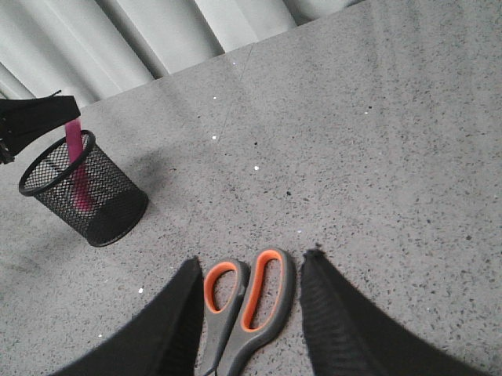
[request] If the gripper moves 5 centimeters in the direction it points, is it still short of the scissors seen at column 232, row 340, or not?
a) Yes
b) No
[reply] a)
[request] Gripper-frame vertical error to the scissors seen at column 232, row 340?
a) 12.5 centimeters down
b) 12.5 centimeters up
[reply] a)
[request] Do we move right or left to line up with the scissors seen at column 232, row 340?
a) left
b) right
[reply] a)
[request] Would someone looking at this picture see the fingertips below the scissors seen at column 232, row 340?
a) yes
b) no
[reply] b)
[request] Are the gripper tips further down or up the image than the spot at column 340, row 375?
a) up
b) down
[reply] a)
